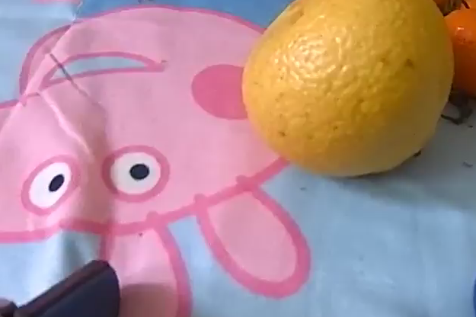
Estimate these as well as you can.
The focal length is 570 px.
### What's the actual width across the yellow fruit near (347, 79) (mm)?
About 61 mm, judging by the image.

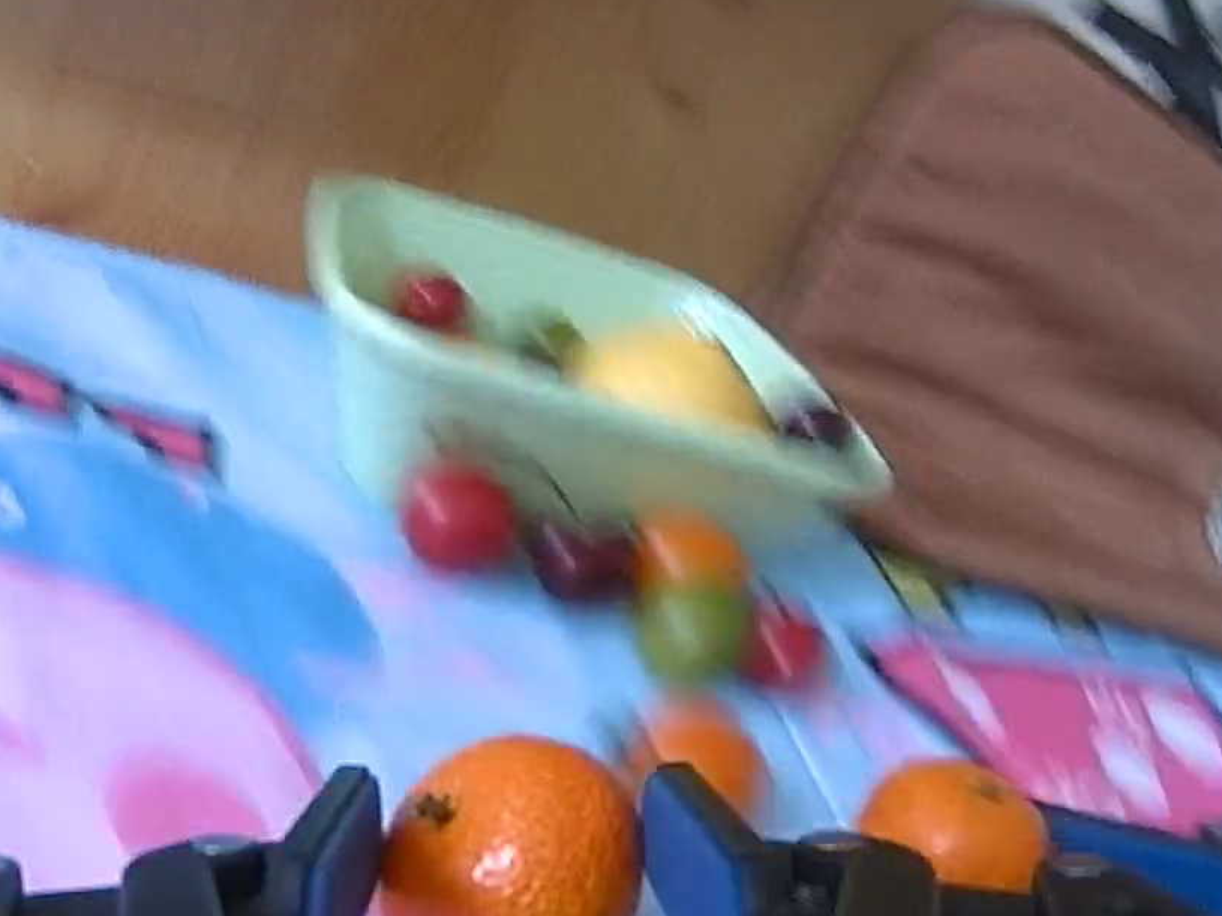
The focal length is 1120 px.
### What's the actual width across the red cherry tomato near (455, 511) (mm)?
About 28 mm, judging by the image.

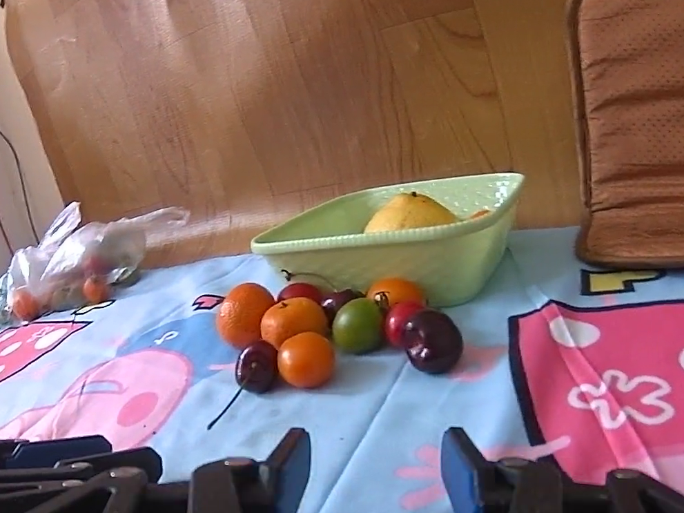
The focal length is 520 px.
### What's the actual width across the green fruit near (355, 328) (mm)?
About 26 mm, judging by the image.

